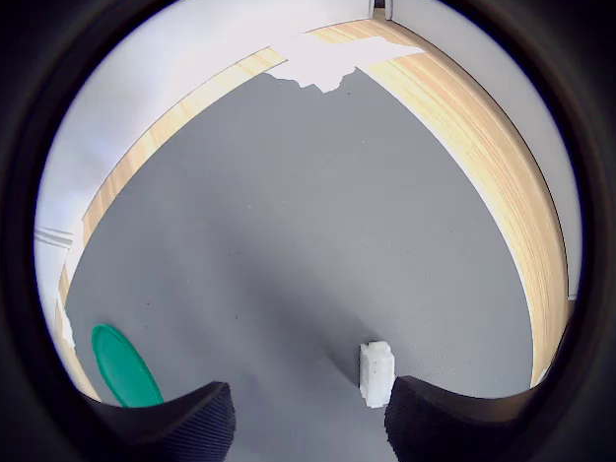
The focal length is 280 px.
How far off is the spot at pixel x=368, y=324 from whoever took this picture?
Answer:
11 centimeters
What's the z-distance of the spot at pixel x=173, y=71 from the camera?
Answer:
12 centimeters
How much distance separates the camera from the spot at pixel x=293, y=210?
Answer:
12 centimeters
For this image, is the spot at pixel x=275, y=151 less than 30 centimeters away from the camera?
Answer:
yes
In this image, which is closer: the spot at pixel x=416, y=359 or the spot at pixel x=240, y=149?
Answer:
the spot at pixel x=416, y=359
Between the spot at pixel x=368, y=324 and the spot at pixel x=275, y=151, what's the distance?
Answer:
9 centimeters
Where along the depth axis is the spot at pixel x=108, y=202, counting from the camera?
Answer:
14 centimeters
